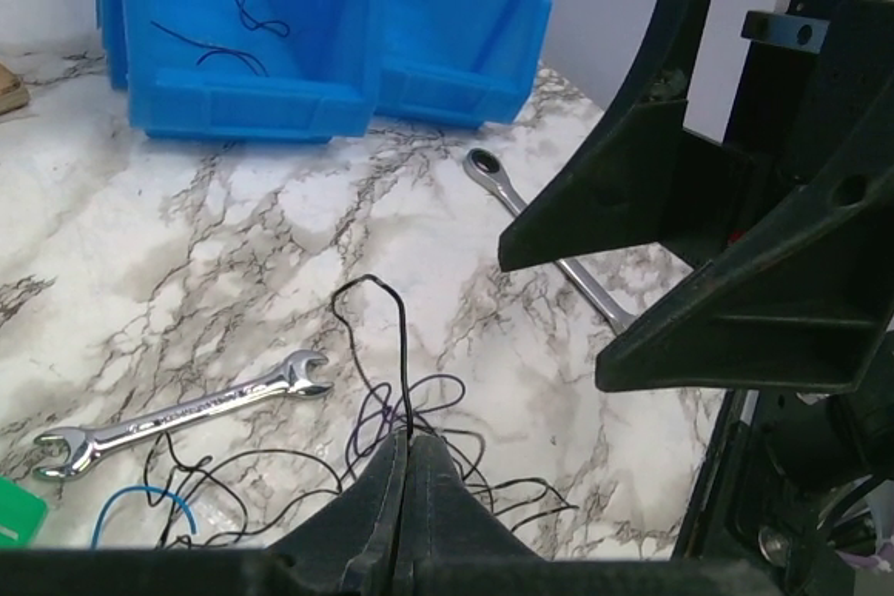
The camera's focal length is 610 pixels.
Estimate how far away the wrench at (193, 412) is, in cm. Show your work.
Real span ≈ 12.0 cm
Endpoints: (66, 453), (307, 376)
Span in pixels = √((307 - 66)² + (453 - 376)²) = 253 px
Depth = focal length × real span / span in pixels = 610 × 12.0 / 253 = 28.9 cm
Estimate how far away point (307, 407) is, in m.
0.33
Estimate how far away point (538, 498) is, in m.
0.37
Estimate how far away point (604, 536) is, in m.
0.38
